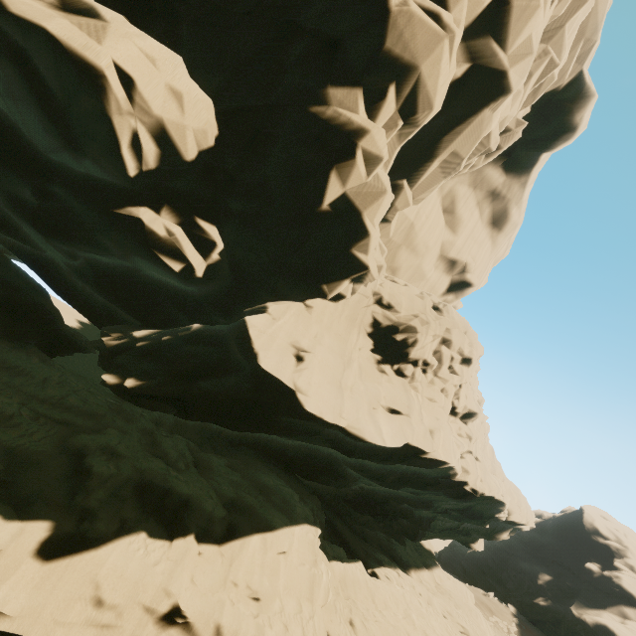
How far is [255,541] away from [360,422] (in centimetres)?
594

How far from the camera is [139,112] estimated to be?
8.26m

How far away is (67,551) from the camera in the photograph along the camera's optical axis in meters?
7.51

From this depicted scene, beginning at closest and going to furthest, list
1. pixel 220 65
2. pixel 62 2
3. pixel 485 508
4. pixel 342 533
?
pixel 62 2
pixel 220 65
pixel 485 508
pixel 342 533

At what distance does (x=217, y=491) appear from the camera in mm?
12172

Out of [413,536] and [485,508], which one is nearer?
[485,508]

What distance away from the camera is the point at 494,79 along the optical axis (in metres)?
13.0

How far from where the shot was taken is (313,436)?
33.3 feet

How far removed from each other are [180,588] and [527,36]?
22171 millimetres

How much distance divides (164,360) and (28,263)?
379 inches

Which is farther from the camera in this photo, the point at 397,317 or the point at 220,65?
the point at 397,317

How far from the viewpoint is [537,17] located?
12.3 meters

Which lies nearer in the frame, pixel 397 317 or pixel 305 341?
pixel 305 341

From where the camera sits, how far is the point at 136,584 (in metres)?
7.73

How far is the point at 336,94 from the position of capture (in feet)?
34.9

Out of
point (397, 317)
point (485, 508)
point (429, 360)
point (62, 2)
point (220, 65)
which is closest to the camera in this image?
point (62, 2)

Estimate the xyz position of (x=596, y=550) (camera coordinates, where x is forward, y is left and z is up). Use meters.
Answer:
(49.88, -43.72, -36.39)

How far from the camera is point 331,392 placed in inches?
375

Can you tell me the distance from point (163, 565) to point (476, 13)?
20421 millimetres

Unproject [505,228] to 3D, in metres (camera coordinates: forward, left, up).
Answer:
(27.08, -15.95, 7.66)

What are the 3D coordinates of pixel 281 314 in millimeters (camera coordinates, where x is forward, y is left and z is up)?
(11625, 1326, 127)

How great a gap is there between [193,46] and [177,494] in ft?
48.4

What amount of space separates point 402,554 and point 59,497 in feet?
87.4
